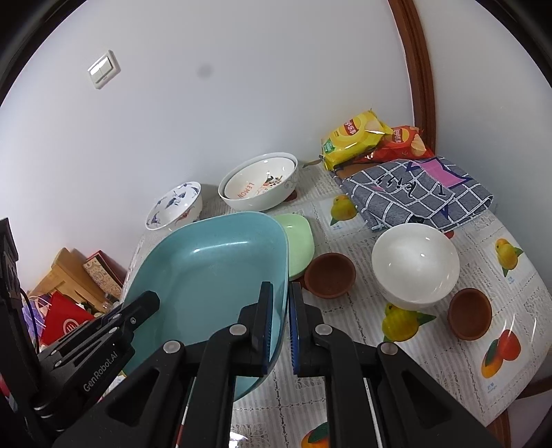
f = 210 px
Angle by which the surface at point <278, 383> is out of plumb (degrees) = 90
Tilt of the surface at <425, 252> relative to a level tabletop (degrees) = 63
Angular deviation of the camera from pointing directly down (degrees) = 50
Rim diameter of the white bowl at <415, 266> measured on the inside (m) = 0.11
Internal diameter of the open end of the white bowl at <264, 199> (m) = 0.19
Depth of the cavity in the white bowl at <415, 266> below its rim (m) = 0.05
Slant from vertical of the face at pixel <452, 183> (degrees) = 82
